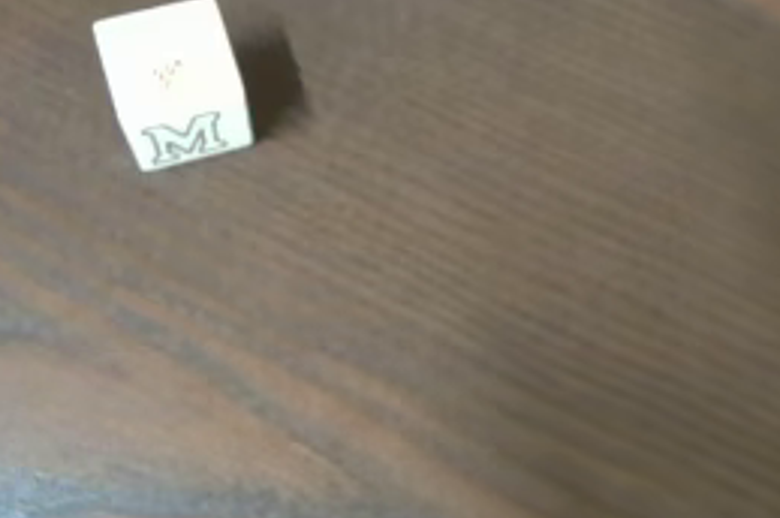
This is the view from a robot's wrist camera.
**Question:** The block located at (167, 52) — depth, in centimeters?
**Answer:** 23.8 cm

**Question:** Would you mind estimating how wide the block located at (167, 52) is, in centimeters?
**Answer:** 3.0 cm

